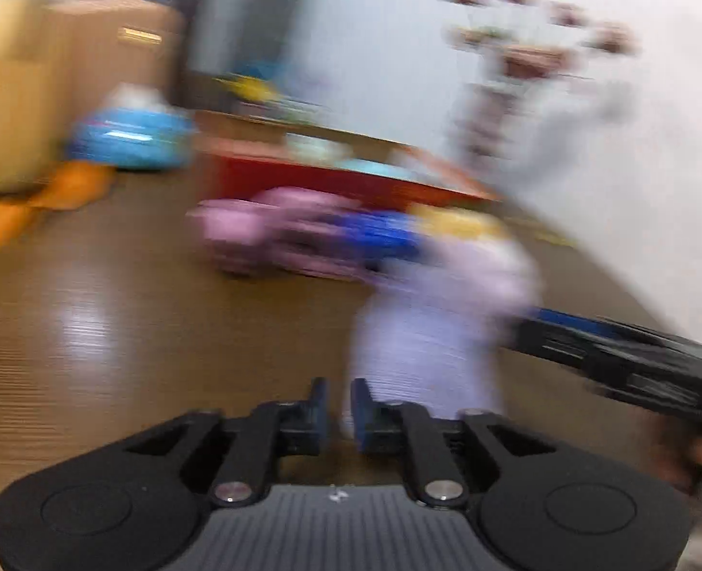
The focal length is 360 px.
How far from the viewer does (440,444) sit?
75mm

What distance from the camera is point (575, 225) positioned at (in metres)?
0.763

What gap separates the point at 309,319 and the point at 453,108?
1175 mm

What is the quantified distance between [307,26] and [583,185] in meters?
2.612

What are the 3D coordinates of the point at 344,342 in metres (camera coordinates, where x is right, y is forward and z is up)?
(-0.004, 0.239, -0.038)

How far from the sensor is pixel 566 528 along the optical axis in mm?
42

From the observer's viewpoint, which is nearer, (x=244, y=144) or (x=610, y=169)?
(x=244, y=144)

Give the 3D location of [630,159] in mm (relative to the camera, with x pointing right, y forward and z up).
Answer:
(642, 603, 294)

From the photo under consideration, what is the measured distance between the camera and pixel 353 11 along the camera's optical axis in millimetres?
1711

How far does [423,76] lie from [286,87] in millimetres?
1425

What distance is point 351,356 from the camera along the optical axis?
0.228 m

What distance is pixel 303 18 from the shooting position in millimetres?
2428

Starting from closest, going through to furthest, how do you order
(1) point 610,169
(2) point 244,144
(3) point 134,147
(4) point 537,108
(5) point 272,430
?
(5) point 272,430, (3) point 134,147, (2) point 244,144, (1) point 610,169, (4) point 537,108

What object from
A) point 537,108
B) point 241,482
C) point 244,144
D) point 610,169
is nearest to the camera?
point 241,482

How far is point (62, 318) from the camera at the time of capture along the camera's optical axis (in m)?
0.176

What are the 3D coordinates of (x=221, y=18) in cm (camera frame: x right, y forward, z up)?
(-156.2, 332.7, 332.3)

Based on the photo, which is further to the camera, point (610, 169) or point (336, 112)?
point (336, 112)

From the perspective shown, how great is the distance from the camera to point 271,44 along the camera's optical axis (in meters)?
2.491

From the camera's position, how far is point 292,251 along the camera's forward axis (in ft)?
0.935

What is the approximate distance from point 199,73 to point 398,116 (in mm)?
3653

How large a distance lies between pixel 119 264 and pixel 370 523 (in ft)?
0.869

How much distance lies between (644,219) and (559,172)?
0.267 m

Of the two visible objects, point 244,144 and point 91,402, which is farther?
point 244,144
